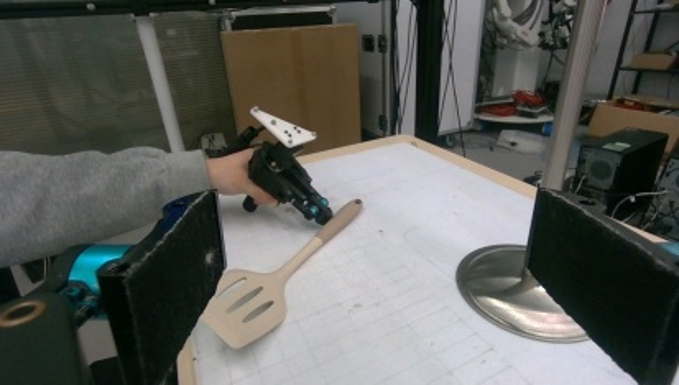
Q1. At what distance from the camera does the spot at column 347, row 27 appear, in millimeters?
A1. 1943 millimeters

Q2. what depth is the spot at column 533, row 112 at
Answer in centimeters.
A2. 284.4 centimeters

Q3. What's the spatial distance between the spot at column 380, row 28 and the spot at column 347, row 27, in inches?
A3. 14.3 inches

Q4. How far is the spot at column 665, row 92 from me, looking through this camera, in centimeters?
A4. 271.9 centimeters

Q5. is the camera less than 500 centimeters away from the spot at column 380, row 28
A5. Yes

